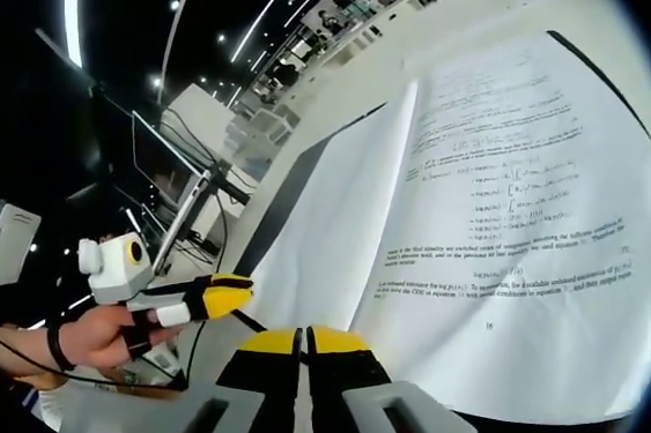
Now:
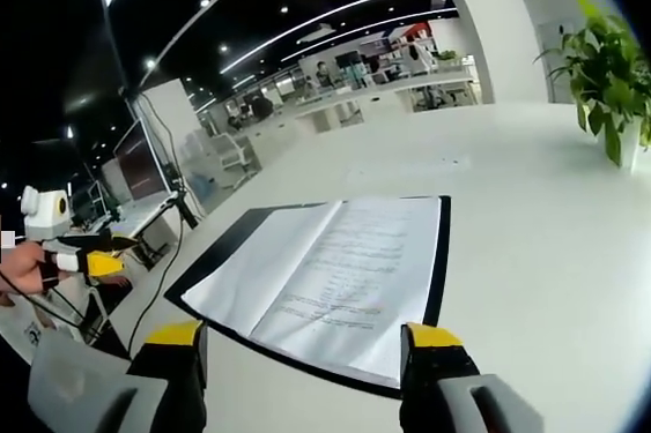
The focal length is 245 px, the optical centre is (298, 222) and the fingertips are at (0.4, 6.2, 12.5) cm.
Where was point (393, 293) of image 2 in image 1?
[615, 174]
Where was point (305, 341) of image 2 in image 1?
[479, 362]
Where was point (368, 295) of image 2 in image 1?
[570, 195]
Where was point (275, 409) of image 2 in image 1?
out of view
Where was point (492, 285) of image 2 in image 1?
out of view
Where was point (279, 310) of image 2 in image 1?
[389, 292]
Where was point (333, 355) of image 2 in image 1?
[567, 385]
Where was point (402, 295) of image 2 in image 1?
[631, 173]
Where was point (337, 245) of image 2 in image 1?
[450, 127]
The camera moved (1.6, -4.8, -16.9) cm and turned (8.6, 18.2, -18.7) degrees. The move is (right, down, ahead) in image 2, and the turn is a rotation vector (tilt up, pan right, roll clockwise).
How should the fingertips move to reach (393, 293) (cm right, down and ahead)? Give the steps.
Same point in image 1: (615, 174)
Lens distortion: too large to triangulate
Depth ≈ 23.9 cm
Right of the camera ≈ 10.2 cm
Down from the camera ≈ 7.6 cm
Offset = (right, down, depth) - fingertips = (10.2, 7.6, 23.9) - (0.4, 6.2, 12.5) = (9.8, 1.4, 11.4) cm
Between the fingers? no
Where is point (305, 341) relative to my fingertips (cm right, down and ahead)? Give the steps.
Same point in image 1: (479, 362)
Lens distortion: too large to triangulate
Depth ≈ 23.3 cm
Right of the camera ≈ 0.8 cm
Down from the camera ≈ 12.4 cm
Offset = (right, down, depth) - fingertips = (0.8, 12.4, 23.3) - (0.4, 6.2, 12.5) = (0.4, 6.2, 10.8) cm
Between the fingers? no
